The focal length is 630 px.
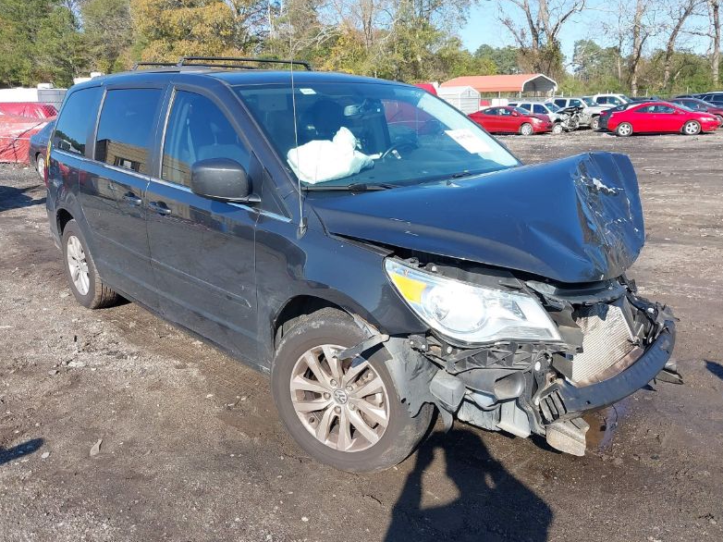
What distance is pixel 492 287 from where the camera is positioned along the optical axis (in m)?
2.66

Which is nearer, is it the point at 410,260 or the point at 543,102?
the point at 410,260

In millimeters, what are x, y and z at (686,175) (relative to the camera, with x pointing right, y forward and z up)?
(7375, 14444, 2171)

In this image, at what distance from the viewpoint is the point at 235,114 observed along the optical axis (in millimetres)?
3470

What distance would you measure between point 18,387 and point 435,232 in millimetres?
3150

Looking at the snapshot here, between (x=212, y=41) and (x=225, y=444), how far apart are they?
43481 mm

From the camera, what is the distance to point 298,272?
3086mm

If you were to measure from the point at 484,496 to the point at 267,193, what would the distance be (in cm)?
183

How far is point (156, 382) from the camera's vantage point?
4.26 metres

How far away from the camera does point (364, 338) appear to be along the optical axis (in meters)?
2.85

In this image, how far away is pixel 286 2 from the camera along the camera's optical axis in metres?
11.8

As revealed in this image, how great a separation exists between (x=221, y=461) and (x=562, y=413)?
1762mm

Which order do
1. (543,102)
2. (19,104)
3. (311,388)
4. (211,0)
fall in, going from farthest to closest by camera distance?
(211,0) > (543,102) > (19,104) > (311,388)

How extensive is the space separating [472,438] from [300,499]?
1.03 metres

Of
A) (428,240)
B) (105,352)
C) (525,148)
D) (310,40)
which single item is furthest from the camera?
(525,148)

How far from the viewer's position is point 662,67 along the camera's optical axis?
59.9m

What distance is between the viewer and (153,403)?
3.97 meters

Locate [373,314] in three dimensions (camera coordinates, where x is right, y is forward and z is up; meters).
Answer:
(0.05, 2.78, -0.19)

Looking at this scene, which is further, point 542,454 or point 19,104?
point 19,104

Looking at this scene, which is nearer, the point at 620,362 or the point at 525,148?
the point at 620,362

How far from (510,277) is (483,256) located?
7.2 inches

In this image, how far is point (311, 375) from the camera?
3.21 meters

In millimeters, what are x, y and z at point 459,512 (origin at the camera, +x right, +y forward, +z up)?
(446, 2897, -1105)
